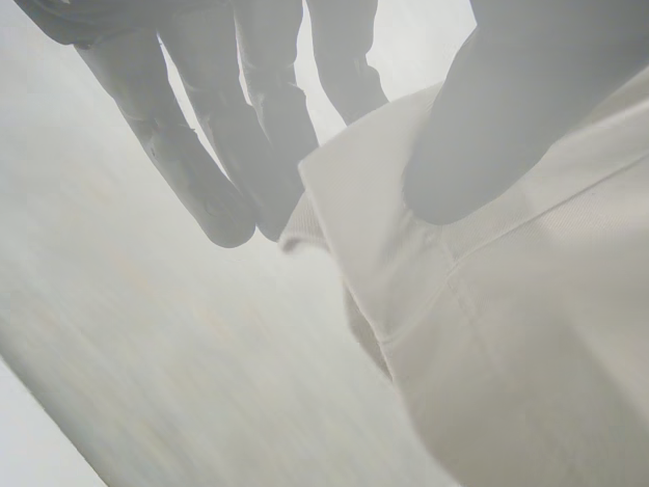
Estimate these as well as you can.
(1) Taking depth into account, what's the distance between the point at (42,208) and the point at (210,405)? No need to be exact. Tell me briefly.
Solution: It comes to 0.41 metres.
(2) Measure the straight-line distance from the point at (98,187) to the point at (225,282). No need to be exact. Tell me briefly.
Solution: The distance is about 0.25 metres.
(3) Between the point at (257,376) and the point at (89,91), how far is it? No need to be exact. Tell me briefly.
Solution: ~0.53 metres
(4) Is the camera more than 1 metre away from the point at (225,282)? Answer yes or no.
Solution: no
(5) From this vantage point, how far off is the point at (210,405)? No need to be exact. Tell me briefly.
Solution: It's about 0.63 metres away.
